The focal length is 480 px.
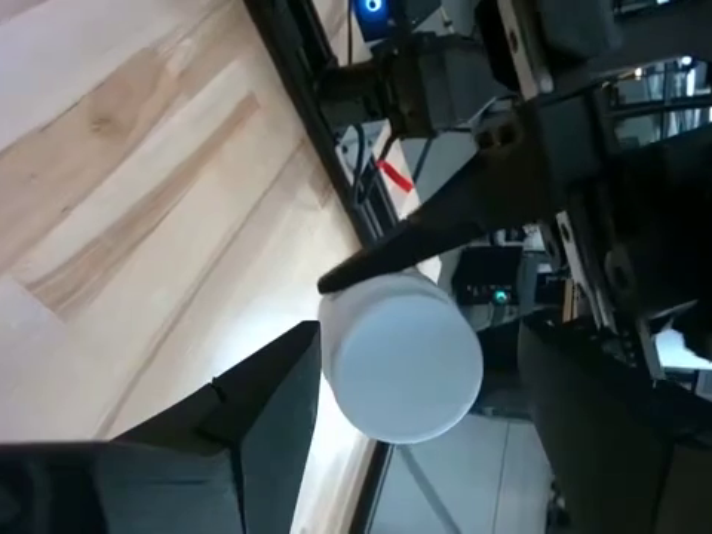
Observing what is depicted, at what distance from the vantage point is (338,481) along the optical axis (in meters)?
0.525

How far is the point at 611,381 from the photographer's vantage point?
7.3 centimetres

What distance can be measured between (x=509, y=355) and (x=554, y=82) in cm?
8.4

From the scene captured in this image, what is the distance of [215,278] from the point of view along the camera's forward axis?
372mm

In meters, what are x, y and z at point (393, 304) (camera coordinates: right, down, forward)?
(0.009, 0.008, 0.109)

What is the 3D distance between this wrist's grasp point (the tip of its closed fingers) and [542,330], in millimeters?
24

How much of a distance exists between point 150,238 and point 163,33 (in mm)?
139

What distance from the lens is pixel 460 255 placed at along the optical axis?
3.817m

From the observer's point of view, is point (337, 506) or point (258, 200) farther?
point (337, 506)

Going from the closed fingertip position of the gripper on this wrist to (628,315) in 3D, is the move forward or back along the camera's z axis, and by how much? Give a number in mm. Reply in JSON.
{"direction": "forward", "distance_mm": 25}

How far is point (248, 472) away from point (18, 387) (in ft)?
0.807

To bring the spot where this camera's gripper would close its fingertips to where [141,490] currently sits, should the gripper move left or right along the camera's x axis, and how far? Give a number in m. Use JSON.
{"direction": "left", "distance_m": 0.035}

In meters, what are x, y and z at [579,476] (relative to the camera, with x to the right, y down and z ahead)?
(0.038, 0.036, 0.079)

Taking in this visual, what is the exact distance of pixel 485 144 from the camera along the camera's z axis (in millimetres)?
146

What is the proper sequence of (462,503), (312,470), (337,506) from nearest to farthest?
(312,470) < (337,506) < (462,503)

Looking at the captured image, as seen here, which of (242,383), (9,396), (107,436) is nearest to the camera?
(242,383)

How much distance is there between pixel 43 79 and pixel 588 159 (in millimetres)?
276

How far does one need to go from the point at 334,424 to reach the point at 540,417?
0.454 meters

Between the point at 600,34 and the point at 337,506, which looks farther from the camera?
the point at 337,506

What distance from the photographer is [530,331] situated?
98mm

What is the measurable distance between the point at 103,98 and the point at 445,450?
352.2 centimetres

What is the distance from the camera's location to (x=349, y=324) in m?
0.109

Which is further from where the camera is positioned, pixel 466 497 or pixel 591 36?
pixel 466 497

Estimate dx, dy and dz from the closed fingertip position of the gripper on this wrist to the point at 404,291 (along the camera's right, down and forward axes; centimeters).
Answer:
(-0.6, -1.2, 0.5)

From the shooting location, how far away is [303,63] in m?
0.443

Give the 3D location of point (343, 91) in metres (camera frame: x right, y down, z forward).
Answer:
(-0.011, -0.163, 0.449)

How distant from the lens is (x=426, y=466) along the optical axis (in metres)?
3.126
